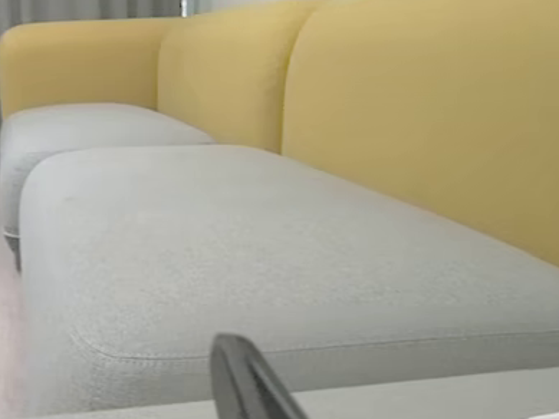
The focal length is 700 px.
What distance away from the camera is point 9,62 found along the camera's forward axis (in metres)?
2.676

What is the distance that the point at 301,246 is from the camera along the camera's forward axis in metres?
0.785

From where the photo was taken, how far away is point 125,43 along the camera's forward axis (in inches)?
107.38

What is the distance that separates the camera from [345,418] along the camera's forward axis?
15.98 inches

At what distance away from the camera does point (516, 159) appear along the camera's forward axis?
99.3cm

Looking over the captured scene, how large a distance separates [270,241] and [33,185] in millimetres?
723

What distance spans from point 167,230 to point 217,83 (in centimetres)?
130.8

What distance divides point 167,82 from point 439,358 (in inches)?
83.99

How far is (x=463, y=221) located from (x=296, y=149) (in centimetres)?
61.0

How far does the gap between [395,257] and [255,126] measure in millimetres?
1070

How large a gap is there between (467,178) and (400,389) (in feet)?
2.177

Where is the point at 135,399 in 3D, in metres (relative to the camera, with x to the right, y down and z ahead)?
(-0.112, 0.155, 0.556)

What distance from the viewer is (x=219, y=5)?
309.5 centimetres

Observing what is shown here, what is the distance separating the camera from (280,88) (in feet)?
5.689

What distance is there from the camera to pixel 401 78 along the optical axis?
1.259 metres

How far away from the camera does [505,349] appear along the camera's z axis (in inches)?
26.54

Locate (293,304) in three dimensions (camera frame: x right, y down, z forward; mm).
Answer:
(12, 86, 657)

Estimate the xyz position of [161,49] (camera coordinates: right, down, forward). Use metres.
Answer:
(-0.443, -0.606, 2.734)
